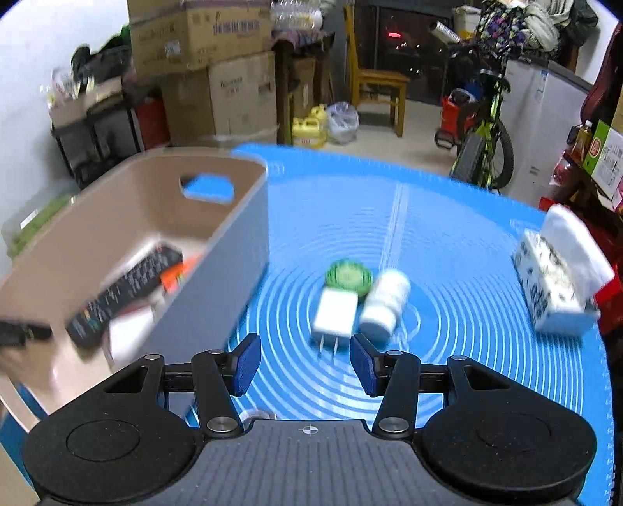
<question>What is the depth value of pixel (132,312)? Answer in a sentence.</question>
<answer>From the look of it, pixel (132,312) is 9.7 inches from the camera.</answer>
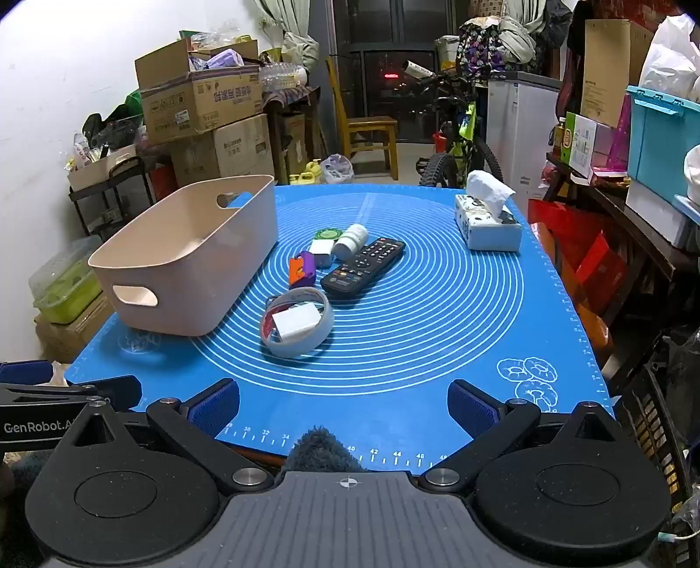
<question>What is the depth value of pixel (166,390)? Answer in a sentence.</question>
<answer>From the look of it, pixel (166,390) is 12.5 inches from the camera.</answer>
